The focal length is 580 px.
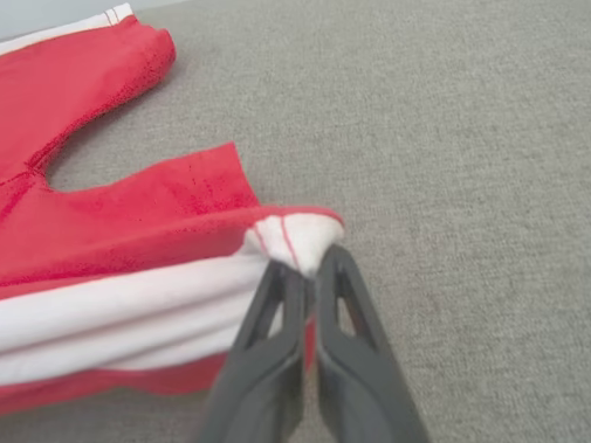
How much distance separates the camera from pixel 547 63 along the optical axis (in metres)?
0.237

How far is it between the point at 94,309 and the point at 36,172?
14.4 cm

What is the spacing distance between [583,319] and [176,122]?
185mm

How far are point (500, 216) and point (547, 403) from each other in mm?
62

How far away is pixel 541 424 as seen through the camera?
0.462 feet

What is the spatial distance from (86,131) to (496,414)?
0.211 meters

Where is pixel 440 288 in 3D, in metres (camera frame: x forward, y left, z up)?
(0.171, -0.044, -0.020)

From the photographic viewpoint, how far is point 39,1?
597 millimetres

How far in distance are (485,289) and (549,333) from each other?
0.071ft

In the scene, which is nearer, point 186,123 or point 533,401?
point 533,401

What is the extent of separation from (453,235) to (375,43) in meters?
0.134

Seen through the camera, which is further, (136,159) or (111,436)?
(136,159)

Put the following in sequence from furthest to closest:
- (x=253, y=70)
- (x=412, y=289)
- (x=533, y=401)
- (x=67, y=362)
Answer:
1. (x=253, y=70)
2. (x=412, y=289)
3. (x=533, y=401)
4. (x=67, y=362)

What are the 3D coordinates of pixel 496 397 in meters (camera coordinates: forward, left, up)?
(0.148, -0.052, -0.046)

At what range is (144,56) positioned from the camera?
0.920 feet

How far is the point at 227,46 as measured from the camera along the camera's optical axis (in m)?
0.314

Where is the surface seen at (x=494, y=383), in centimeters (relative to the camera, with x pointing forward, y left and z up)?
(15.0, -5.3, -4.3)

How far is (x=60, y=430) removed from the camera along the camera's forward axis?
16.9 cm

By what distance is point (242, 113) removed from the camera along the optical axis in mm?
254

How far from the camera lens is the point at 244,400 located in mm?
69

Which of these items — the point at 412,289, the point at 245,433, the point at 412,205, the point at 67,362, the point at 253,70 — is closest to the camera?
the point at 245,433

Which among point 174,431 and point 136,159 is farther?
point 136,159

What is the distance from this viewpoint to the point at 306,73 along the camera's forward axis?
27.0 centimetres
